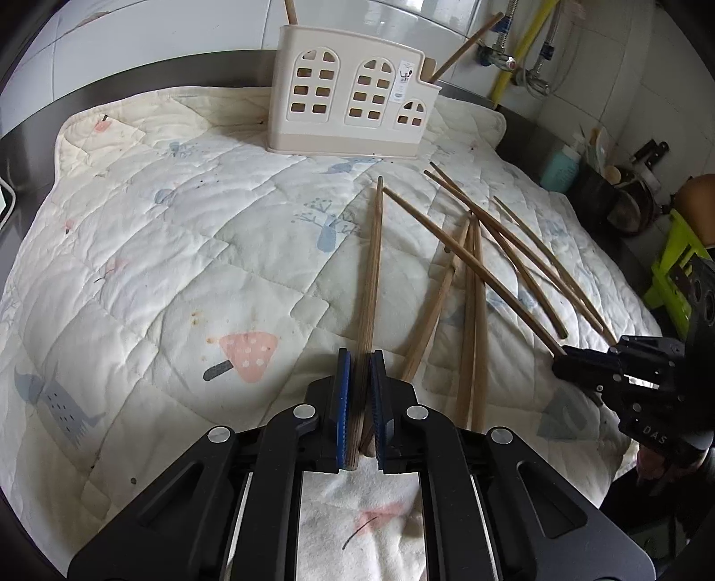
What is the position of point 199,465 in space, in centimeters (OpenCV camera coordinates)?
(-4.3, 4.7, 5.3)

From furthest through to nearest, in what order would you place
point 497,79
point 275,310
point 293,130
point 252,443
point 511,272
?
1. point 497,79
2. point 293,130
3. point 511,272
4. point 275,310
5. point 252,443

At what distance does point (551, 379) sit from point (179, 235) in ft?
0.868

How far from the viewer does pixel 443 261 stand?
19.4 cm

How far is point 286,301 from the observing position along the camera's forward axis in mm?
140

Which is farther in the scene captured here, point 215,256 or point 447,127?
point 447,127

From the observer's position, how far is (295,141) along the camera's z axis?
0.834 ft

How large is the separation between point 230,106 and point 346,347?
0.322 m

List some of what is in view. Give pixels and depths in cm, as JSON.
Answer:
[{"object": "quilted cloth", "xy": [134, 250], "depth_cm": 13.5}, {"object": "wooden chopstick", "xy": [373, 268], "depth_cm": 16.5}, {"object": "cream utensil holder", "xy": [353, 90], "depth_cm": 22.7}]

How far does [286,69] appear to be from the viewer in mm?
192

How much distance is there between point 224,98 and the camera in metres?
0.244

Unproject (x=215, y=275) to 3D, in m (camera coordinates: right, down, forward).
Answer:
(-0.081, -0.008, 0.139)

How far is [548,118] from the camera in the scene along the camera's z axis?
0.471 metres

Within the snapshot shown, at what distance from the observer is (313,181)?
8.95 inches

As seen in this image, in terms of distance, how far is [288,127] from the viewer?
0.790 ft

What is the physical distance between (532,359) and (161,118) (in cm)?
44.6

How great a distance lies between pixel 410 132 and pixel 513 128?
1.265 feet

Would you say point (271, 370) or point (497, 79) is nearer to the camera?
point (271, 370)
